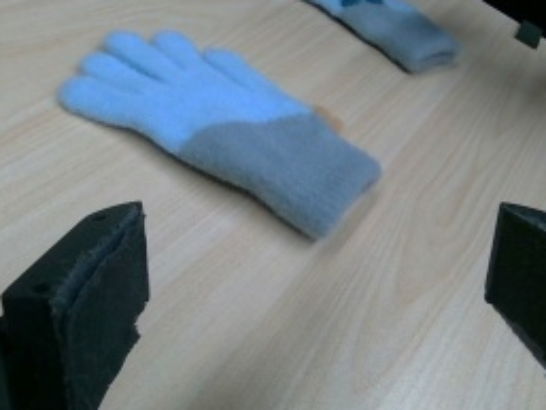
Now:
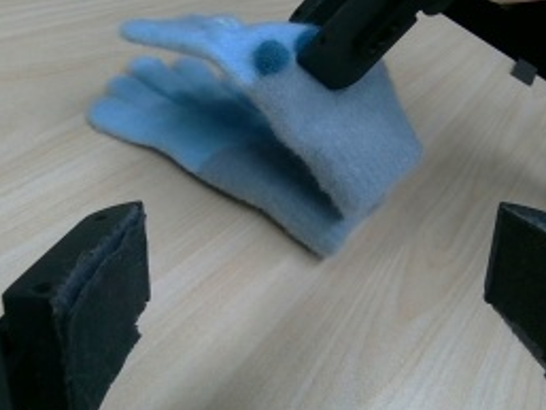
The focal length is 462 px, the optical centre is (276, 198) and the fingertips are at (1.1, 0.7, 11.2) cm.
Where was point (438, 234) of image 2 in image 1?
[439, 210]
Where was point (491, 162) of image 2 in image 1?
[494, 132]
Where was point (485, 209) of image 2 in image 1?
[488, 182]
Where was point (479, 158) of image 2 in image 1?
[481, 128]
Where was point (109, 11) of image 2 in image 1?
out of view
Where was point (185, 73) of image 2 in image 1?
[164, 47]
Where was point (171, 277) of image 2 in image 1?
[152, 266]
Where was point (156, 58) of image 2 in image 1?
[132, 32]
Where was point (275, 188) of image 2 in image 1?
[262, 168]
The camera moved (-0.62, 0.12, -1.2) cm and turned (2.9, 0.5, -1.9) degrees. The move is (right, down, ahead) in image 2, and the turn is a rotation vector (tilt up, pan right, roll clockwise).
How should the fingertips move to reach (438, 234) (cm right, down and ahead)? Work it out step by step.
Same point in image 1: (439, 210)
Lens distortion: small
Corrected for the turn = (439, 210) rotated by (-2.9, -0.5, 1.9) degrees = (434, 239)
Parallax in y = 239 - 234 = 5 px, too small to triangulate
Depth: about 22.7 cm
Right of the camera = (x - centre x) * depth / focal length = (438 - 276) * 22.7 / 462 = 8.0 cm
Down from the camera = (y - centre y) * depth / focal length = (234 - 198) * 22.7 / 462 = 1.8 cm
From the fingertips = (right, down, depth) - fingertips = (8.0, 1.8, 22.7) - (1.1, 0.7, 11.2) = (6.9, 1.1, 11.5) cm
Between the fingers? no
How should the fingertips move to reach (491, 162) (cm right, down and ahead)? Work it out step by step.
Same point in image 1: (494, 132)
Lens distortion: small
Corrected for the turn = (494, 132) rotated by (-2.9, -0.5, 1.9) degrees = (490, 163)
Parallax in x = 490 - 491 = -1 px, too small to triangulate
Depth: about 29.4 cm
Right of the camera = (x - centre x) * depth / focal length = (491 - 276) * 29.4 / 462 = 13.7 cm
Down from the camera = (y - centre y) * depth / focal length = (162 - 198) * 29.4 / 462 = -2.3 cm
From the fingertips = (right, down, depth) - fingertips = (13.7, -2.3, 29.4) - (1.1, 0.7, 11.2) = (12.6, -3.0, 18.2) cm
Between the fingers? no
